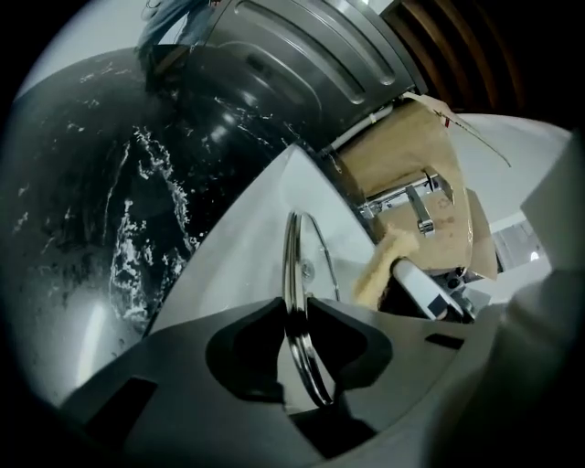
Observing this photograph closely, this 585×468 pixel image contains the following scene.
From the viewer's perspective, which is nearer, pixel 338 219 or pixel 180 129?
pixel 180 129

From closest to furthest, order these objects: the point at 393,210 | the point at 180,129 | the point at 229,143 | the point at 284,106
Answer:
the point at 180,129 < the point at 229,143 < the point at 284,106 < the point at 393,210

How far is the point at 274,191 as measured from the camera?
0.818ft

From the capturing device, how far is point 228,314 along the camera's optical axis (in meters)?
0.069

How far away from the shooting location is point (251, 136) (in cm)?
11.1

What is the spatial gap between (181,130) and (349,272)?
43.8cm

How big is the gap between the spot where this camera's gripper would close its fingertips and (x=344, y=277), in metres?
0.314

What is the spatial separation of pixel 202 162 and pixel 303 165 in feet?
0.607

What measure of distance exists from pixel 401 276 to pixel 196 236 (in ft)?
0.571

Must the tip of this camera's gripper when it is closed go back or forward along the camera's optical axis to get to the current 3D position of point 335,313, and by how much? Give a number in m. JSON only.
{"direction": "back", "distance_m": 0.035}

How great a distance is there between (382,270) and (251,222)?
173 millimetres

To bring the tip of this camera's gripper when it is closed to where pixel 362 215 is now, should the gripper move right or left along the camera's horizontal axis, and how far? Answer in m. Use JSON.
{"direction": "right", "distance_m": 0.141}

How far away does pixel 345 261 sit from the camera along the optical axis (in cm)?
38.2

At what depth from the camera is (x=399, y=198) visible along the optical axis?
0.837 feet

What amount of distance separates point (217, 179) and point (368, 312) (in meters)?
0.125

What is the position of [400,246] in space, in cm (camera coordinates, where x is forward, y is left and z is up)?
(12.2, -11.2, -1.5)

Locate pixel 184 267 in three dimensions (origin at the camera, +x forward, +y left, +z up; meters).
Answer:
(0.054, 0.051, -0.017)

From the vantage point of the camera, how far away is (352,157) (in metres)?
0.355

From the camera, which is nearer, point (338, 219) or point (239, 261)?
point (239, 261)

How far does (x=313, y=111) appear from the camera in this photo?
30.7cm

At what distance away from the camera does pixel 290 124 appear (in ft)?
0.569

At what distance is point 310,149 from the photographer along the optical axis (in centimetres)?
19.6

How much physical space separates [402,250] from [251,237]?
0.187 meters

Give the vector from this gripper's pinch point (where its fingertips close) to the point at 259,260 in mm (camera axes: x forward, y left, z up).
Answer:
(95, 59, 10)

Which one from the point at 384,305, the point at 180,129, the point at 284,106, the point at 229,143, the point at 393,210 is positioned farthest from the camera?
the point at 393,210

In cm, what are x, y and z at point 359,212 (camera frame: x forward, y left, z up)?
(26.8, -13.8, 4.1)

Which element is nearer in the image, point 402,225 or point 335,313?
point 335,313
